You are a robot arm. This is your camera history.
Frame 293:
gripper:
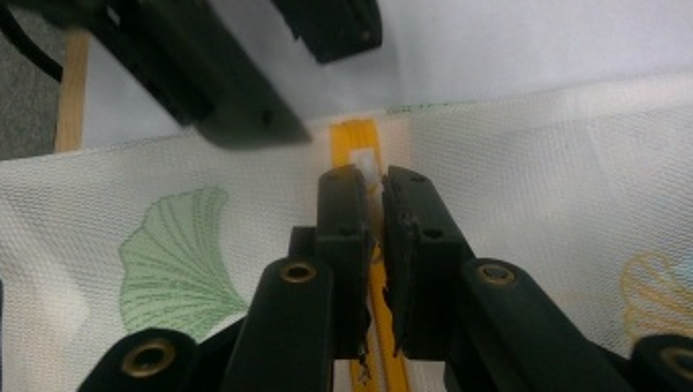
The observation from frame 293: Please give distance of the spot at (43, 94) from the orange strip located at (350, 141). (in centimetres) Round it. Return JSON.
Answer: {"result_cm": 101}
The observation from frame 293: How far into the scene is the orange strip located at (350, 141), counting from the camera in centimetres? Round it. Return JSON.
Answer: {"result_cm": 11}
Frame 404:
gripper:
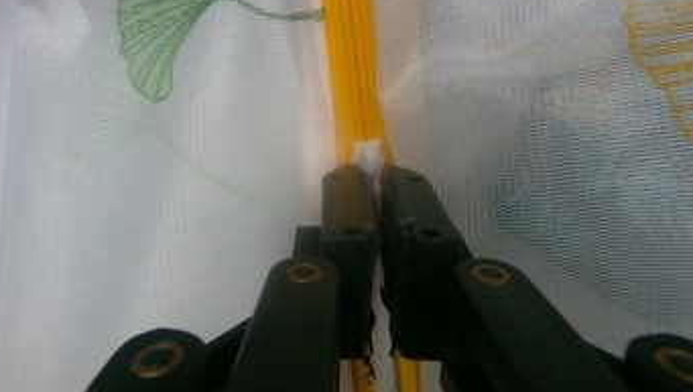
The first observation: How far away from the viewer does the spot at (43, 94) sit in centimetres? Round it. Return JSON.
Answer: {"result_cm": 87}
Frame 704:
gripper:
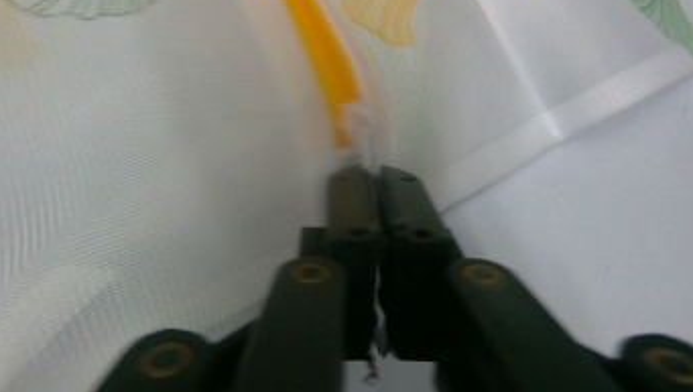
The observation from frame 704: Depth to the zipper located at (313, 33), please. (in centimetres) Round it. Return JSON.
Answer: {"result_cm": 13}
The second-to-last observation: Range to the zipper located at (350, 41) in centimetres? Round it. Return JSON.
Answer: {"result_cm": 10}
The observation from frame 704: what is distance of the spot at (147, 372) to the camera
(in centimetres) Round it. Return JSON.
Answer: {"result_cm": 5}
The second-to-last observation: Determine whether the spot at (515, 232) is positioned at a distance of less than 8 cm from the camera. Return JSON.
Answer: {"result": false}
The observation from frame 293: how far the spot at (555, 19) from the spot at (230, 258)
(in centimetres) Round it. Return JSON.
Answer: {"result_cm": 13}
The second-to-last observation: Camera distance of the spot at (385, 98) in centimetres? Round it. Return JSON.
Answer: {"result_cm": 10}
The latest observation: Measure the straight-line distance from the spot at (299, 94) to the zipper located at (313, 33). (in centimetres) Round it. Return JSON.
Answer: {"result_cm": 2}
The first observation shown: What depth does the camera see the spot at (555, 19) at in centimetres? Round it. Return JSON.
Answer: {"result_cm": 15}
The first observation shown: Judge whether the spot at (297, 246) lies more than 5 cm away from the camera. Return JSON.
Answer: {"result": true}
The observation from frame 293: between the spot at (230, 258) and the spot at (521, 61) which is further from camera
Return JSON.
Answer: {"result": "spot at (521, 61)"}
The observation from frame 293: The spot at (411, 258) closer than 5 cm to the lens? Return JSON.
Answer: {"result": false}
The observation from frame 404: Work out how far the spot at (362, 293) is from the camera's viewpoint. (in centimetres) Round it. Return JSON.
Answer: {"result_cm": 8}
